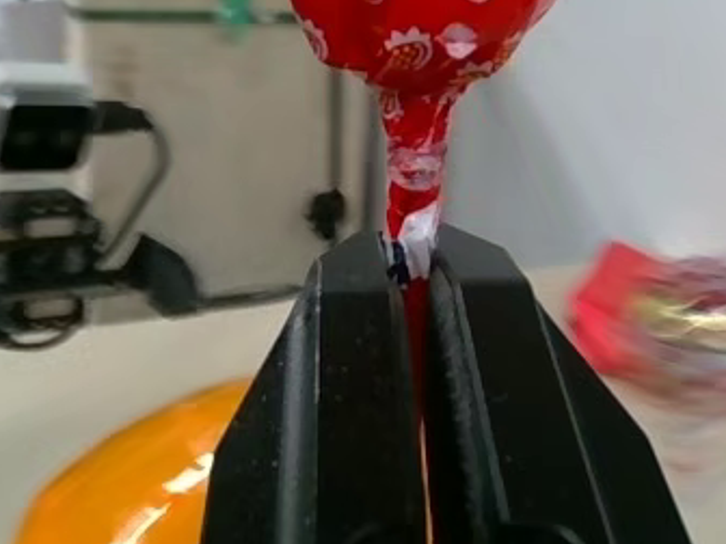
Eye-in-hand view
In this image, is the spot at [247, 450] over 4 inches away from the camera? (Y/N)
N

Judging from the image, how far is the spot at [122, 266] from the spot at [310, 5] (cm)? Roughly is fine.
34

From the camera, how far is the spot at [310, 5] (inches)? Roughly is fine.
3

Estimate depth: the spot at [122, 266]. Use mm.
409

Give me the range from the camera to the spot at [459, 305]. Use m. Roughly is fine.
0.08

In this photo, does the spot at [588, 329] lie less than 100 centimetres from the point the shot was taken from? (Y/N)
Y

